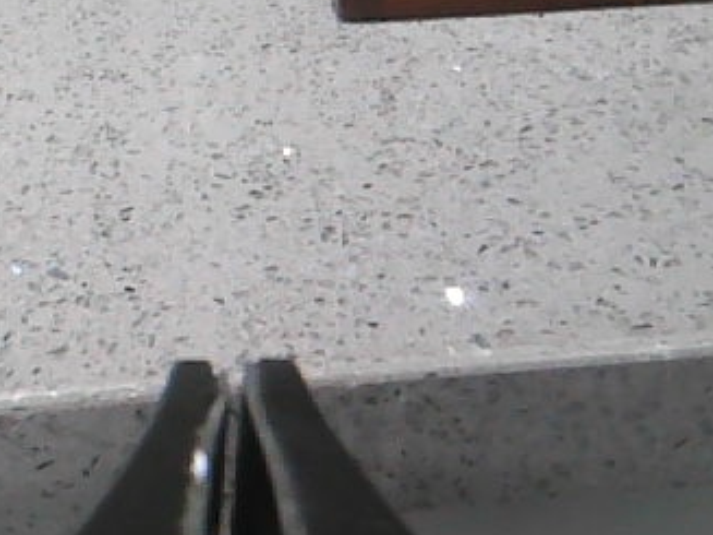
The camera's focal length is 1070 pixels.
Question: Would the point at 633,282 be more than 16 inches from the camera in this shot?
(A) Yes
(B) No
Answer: (B) No

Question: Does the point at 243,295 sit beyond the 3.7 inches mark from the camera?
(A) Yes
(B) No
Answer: (A) Yes

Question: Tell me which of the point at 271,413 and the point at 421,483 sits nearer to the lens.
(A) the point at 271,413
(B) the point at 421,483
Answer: (A) the point at 271,413

